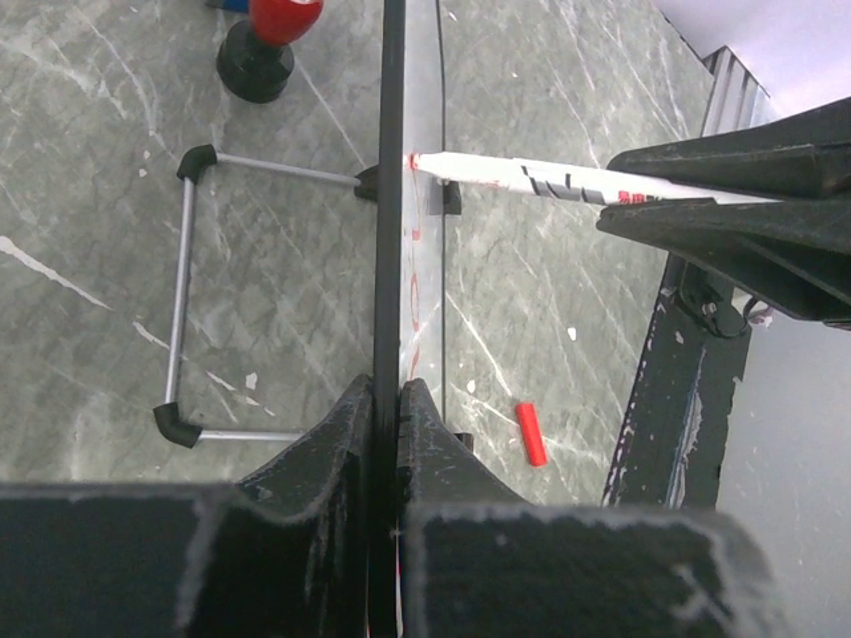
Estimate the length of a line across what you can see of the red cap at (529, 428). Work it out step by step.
Real span ≈ 4.3 cm
Edge pixels: (523, 403), (539, 465)
Apparent span = √((539 − 523)² + (465 − 403)²) = 64 px
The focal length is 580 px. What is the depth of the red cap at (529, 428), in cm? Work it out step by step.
Depth = focal length × real span / apparent span = 580 × 4.3 / 64 = 39.0 cm
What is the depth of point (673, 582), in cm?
3.1
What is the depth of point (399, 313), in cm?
12.7
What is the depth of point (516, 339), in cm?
40.1
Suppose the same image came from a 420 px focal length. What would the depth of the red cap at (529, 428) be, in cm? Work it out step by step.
Depth = focal length × real span / apparent span = 420 × 4.3 / 64 = 28.2 cm
